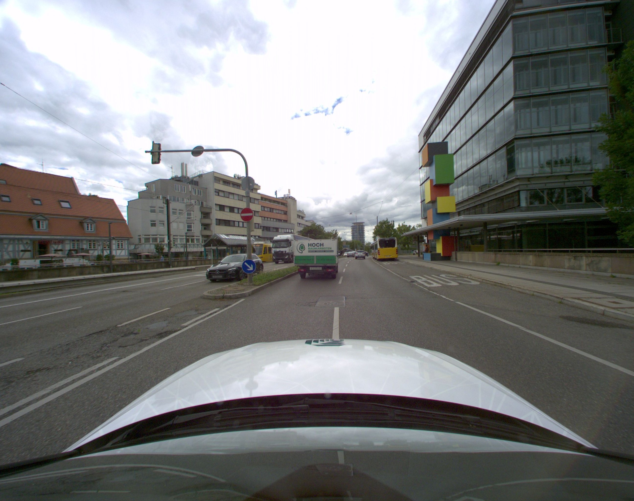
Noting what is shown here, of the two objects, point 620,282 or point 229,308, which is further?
point 620,282

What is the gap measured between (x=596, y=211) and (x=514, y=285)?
1392 centimetres

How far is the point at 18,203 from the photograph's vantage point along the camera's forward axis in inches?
1206

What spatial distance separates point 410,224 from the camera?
196 ft

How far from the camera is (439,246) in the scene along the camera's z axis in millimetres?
25128

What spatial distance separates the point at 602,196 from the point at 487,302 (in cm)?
969

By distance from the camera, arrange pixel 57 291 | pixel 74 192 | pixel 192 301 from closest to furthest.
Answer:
pixel 192 301
pixel 57 291
pixel 74 192

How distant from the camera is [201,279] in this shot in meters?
13.5

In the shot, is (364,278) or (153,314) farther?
(364,278)

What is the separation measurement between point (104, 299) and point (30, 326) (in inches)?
127

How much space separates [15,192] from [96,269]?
92.5ft

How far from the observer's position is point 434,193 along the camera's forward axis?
80.7ft

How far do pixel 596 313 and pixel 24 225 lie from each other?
4934 centimetres

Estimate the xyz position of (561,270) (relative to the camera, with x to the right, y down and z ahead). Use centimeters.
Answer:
(1150, 103, 1134)

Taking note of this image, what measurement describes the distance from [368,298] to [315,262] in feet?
14.3

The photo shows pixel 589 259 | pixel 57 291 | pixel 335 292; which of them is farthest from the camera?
pixel 57 291

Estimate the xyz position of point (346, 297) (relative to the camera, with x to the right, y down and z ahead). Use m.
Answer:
(0.84, 1.59, 7.91)

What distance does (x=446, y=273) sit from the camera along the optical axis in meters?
13.5

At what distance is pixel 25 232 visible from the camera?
28.9m

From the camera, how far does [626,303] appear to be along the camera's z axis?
5.40 m

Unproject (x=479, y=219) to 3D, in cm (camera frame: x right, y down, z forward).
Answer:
(1120, -208, 1681)

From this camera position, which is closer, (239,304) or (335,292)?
(239,304)

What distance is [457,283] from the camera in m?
10.00
